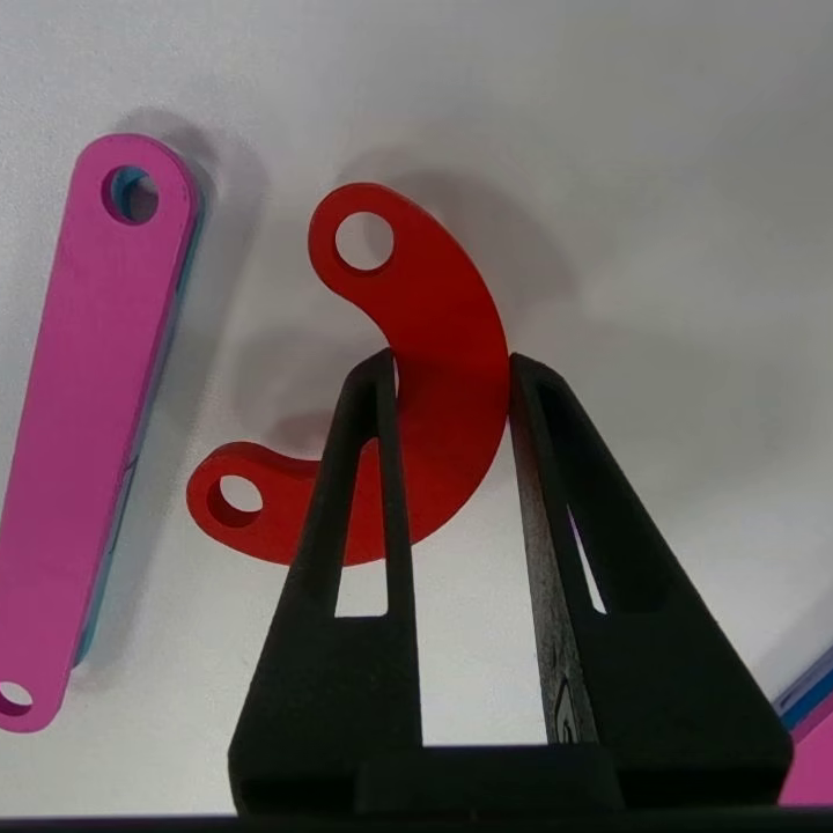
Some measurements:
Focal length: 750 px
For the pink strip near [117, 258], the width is 0.021 m.
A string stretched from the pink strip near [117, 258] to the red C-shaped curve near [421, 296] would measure 0.052 m.
